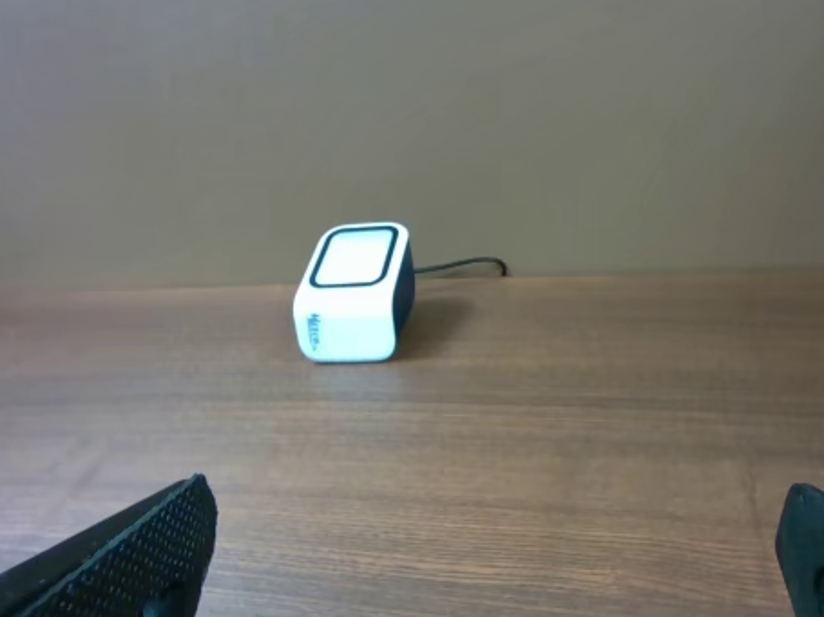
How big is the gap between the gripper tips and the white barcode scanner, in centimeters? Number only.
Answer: 42.5
